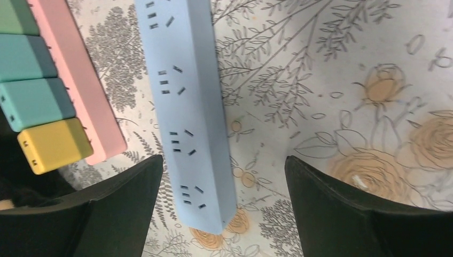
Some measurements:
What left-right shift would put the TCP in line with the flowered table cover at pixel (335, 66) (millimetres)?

It's 61 mm right.

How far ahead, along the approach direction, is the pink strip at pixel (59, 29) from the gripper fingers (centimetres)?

Around 13.3 cm to go.

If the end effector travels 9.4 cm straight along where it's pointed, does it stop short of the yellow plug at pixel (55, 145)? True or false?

False

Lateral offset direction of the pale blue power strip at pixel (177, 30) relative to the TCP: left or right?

Left, that's it.

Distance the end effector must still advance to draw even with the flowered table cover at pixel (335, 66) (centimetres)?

Approximately 2.5 cm.

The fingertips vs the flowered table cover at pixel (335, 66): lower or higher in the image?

In the image, the fingertips appear lower than the flowered table cover at pixel (335, 66).

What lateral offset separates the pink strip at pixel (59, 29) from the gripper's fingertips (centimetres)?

That's 16.0 cm left.

